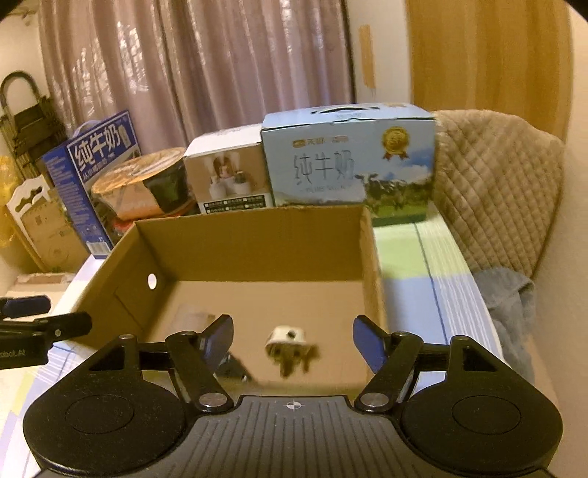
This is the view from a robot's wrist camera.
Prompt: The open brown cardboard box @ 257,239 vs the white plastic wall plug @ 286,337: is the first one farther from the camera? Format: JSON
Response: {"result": true}

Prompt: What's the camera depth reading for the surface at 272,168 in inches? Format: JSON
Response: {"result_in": 16.0}

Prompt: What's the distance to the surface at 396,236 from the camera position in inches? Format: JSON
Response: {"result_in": 18.1}

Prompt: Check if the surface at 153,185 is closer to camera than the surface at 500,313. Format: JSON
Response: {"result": true}

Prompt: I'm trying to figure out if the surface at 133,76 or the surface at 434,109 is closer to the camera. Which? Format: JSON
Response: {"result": "surface at 434,109"}

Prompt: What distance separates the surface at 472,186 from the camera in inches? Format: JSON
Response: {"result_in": 19.3}

